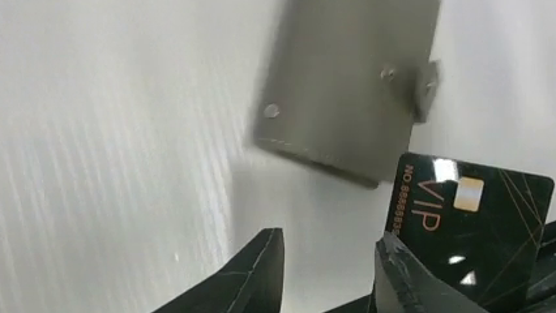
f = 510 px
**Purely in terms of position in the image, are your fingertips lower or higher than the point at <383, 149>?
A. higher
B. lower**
B

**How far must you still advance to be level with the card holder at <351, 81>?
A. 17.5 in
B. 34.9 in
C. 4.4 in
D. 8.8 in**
C

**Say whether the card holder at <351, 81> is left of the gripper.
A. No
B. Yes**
A

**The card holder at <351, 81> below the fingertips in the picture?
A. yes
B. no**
B

